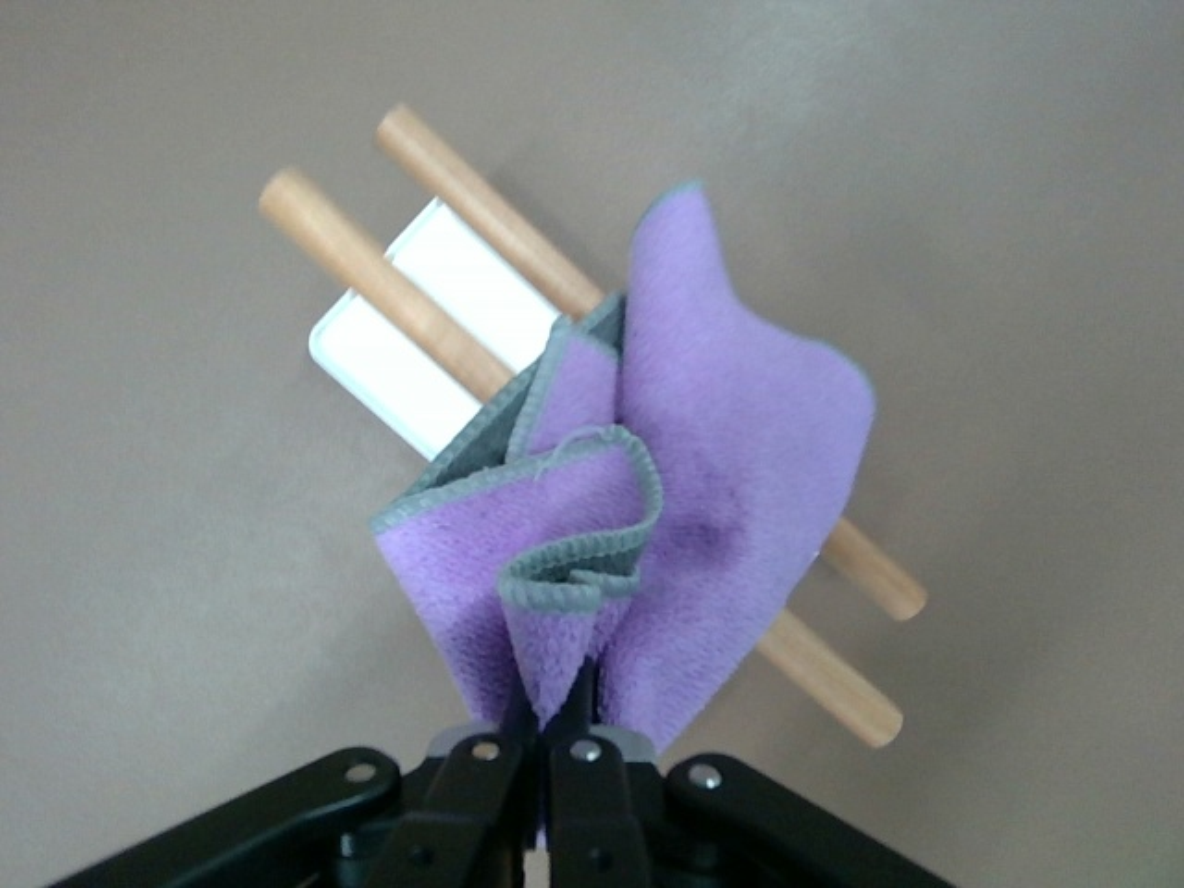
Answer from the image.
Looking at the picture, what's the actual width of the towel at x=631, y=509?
8.9 centimeters
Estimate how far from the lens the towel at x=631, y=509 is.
16.7 centimeters
